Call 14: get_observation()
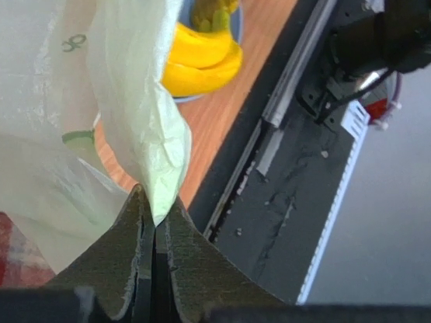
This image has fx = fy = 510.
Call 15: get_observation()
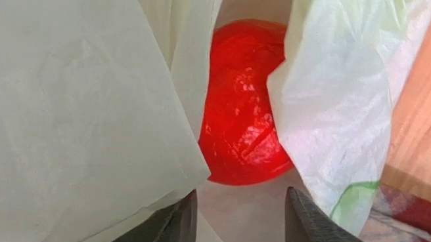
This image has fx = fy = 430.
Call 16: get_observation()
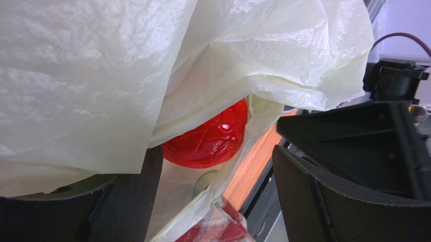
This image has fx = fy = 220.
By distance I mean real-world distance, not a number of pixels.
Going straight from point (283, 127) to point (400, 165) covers 0.079 m.
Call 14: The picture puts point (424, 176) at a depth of 0.701 m.
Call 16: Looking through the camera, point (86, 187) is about 0.076 m away.
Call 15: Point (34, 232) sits 0.175 m from the camera.
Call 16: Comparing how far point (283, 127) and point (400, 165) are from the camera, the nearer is point (400, 165).
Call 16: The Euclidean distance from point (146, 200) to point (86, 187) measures 0.045 m.
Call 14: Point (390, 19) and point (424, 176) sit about 0.260 m from each other.
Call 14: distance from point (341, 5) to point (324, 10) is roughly 0.033 m
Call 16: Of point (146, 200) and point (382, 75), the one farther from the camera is point (382, 75).
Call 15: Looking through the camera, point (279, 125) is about 0.161 m away.
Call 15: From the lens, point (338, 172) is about 0.166 m away.
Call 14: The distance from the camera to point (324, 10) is 0.609 m.
